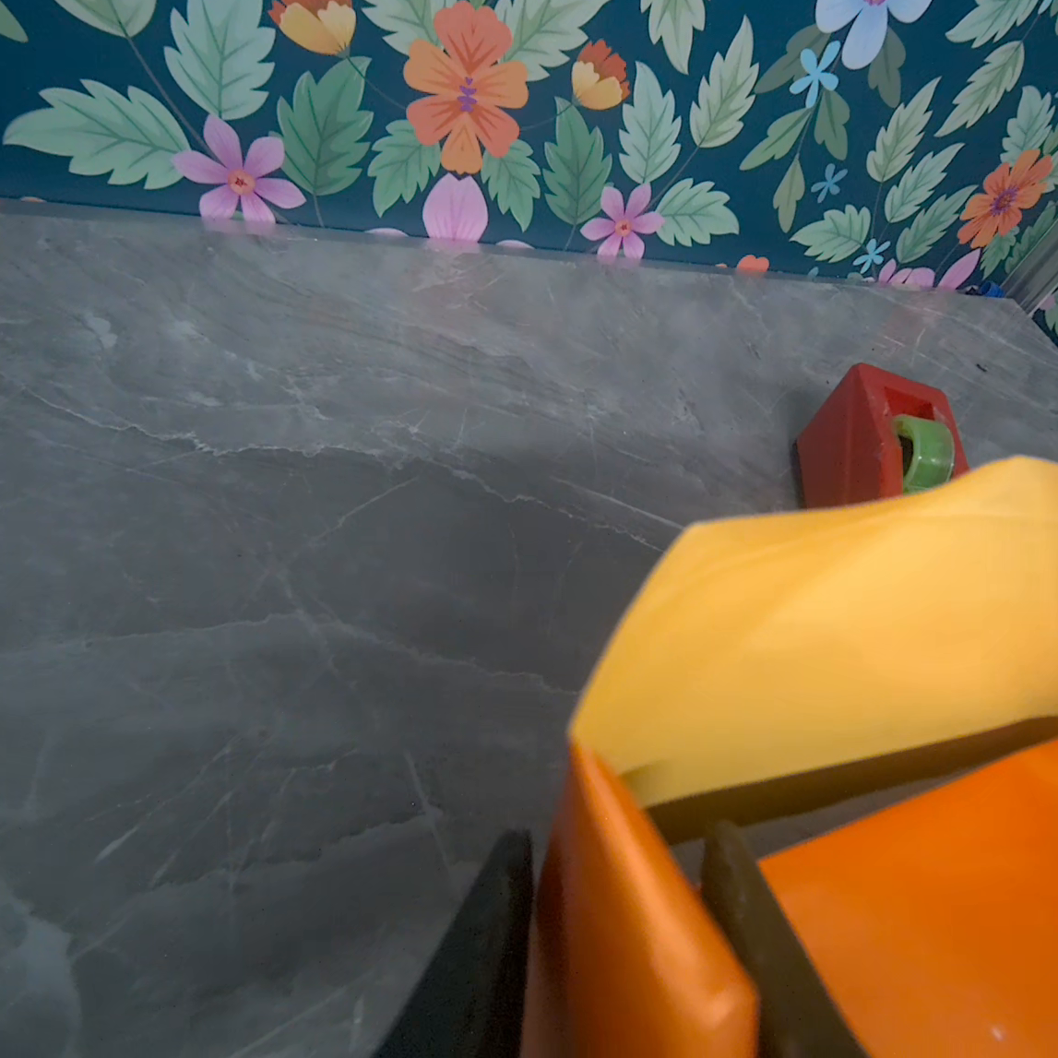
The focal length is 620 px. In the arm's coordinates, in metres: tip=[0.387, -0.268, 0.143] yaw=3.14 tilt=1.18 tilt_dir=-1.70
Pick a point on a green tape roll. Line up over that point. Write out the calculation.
Green tape roll: pixel (929, 448)
Going straight down, the gripper lands at: (486, 976)
Offset right in the image ≈ 0.174 m
Offset up in the image ≈ 0.187 m
Image right, in the arm's axes = (cos(yaw), sin(yaw)) = (cos(3.14), sin(3.14)) = (-1.000, 0.002)
Image up, in the arm's axes = (-sin(yaw), cos(yaw)) = (-0.002, -1.000)
Move = offset right × image right + offset up × image up = 0.174 × (-1.000, 0.002) + 0.187 × (-0.002, -1.000) = (-0.174, -0.187) m
New position = tip + move = (0.387, -0.268) + (-0.174, -0.187) = (0.213, -0.455) m
Length of the move = √((-0.174)² + (-0.187)²) = 0.255 m
Already lined up (within 0.02 m)? 0.255 ≥ 0.02, so no
